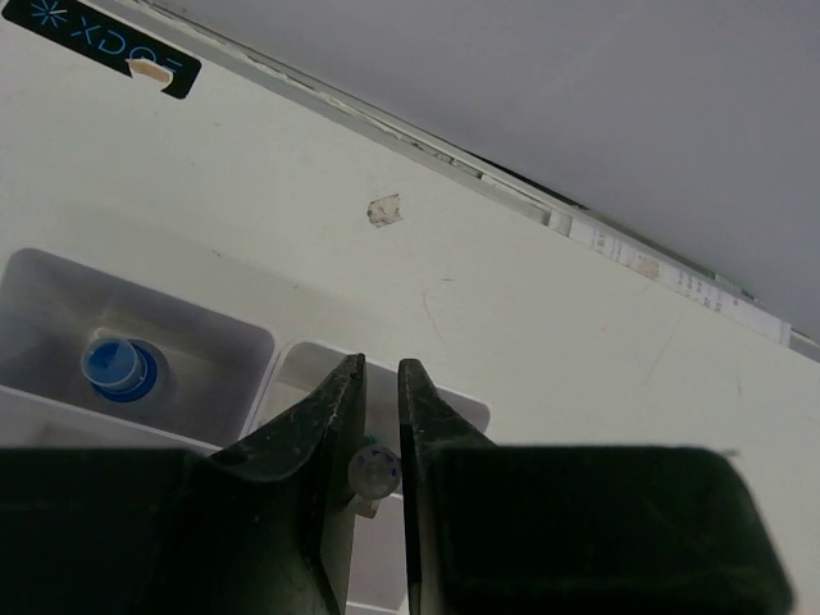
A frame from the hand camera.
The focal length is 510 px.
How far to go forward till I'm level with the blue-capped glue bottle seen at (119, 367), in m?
0.011 meters.
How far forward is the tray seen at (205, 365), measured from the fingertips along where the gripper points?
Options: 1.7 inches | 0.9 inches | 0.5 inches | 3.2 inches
3.2 inches
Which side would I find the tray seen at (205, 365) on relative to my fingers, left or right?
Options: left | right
left
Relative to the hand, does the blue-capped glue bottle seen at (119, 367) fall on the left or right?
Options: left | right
left
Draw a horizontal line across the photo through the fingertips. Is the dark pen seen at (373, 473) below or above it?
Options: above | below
below
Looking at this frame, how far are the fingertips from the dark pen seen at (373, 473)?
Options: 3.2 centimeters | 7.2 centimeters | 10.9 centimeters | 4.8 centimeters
4.8 centimeters
